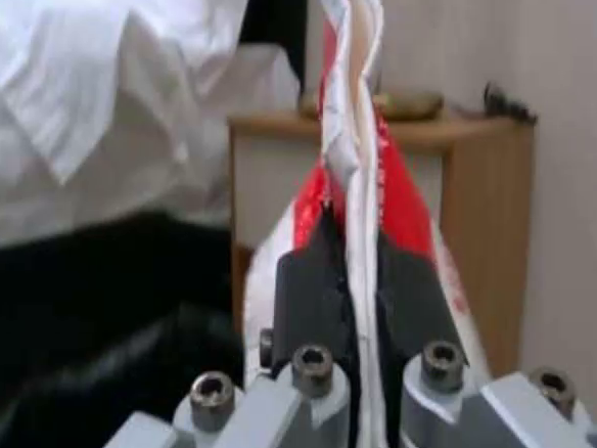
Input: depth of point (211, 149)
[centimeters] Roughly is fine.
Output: 92
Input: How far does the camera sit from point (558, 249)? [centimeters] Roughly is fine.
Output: 86
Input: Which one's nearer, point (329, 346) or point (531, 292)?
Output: point (329, 346)
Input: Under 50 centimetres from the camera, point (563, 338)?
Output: No.
